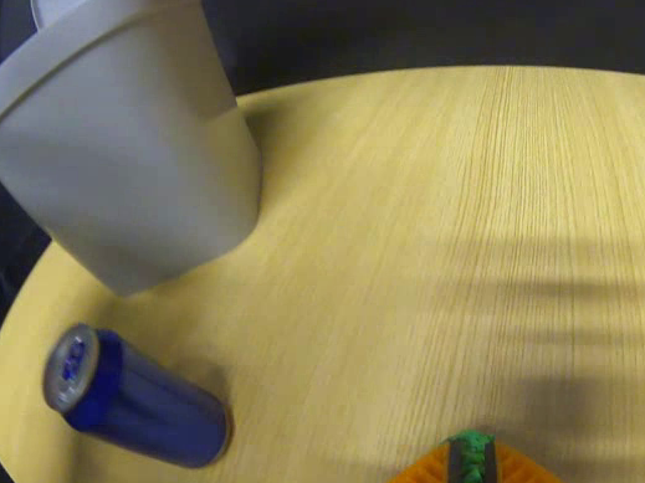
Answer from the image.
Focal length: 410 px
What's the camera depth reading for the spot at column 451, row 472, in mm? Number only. 101
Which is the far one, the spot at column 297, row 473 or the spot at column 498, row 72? spot at column 498, row 72
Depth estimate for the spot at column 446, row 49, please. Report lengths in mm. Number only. 410
